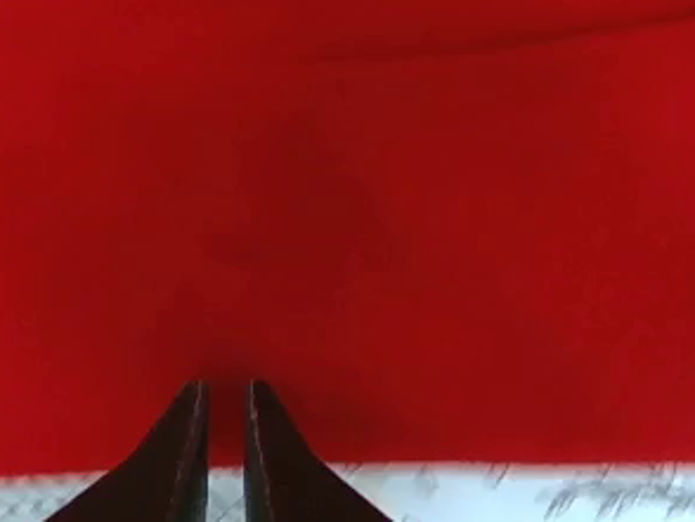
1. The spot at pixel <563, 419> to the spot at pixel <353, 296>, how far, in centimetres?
4.3 cm.
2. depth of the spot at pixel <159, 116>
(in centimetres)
14.0 cm.
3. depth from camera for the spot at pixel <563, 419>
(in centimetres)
16.2 cm.
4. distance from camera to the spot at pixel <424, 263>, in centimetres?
14.9 cm.
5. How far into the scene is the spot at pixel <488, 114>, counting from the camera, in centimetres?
14.3 cm.
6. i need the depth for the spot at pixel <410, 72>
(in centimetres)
14.1 cm.
